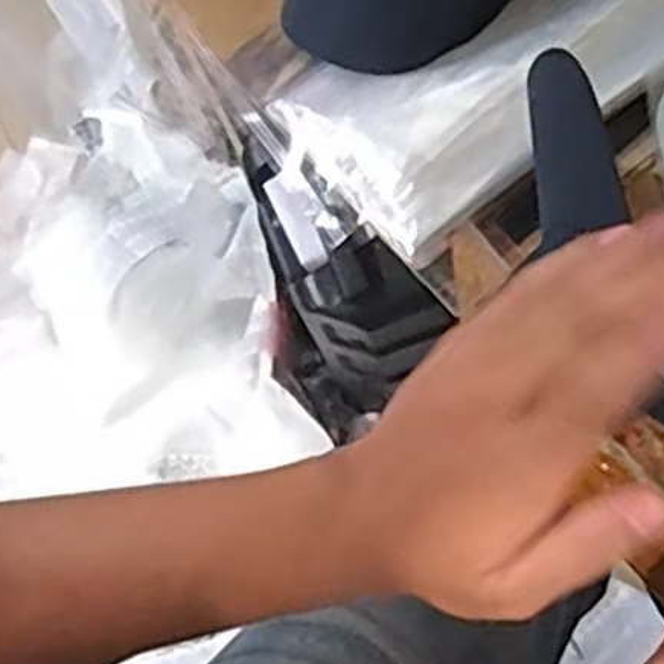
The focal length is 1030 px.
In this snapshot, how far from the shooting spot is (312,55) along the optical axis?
0.70m

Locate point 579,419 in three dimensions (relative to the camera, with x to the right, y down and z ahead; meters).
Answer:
(0.076, 0.027, 0.309)

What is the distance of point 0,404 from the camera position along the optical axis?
58.88 inches

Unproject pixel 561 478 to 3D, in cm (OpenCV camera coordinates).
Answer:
(7.5, 4.8, 32.9)

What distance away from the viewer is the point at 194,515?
405mm

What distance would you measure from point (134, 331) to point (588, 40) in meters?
0.93

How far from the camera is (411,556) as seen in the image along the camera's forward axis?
0.38 m

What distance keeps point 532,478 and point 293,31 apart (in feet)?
1.46

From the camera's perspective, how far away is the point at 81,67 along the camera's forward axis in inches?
63.11

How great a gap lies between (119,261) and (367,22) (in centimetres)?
88.3

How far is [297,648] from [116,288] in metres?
0.96

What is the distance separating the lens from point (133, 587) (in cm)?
39.5

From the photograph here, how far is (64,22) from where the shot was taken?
1612 mm

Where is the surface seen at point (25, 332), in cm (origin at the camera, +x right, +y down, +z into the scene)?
(-41.3, -0.1, 149.9)

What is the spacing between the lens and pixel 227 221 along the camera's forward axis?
1317 millimetres

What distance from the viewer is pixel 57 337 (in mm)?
1502
